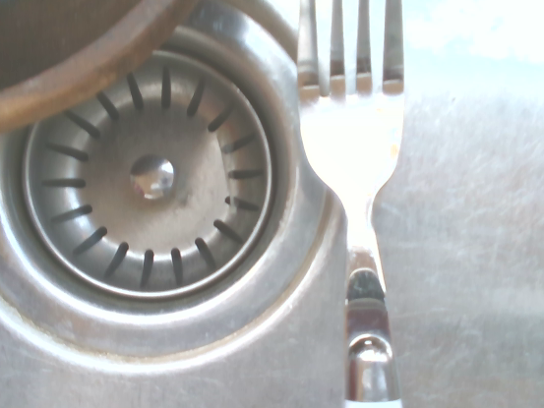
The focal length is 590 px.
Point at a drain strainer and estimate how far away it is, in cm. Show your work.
Location: (151, 178)
Endpoints: (49, 248), (258, 122)
Apparent size = sqrt((258 - 49)^2 + (248 - 122)^2) = 244 px
True size ≈ 7.6 cm
Distance from the camera = focal length * true size / apparent size = 590 * 7.6 / 244 = 18.4 cm
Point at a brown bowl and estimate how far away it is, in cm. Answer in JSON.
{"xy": [30, 54], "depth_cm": 15.6}
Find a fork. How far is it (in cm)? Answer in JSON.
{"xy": [349, 143], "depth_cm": 14.9}
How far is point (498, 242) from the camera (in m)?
0.173
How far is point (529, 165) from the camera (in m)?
0.172
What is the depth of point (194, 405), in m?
0.177
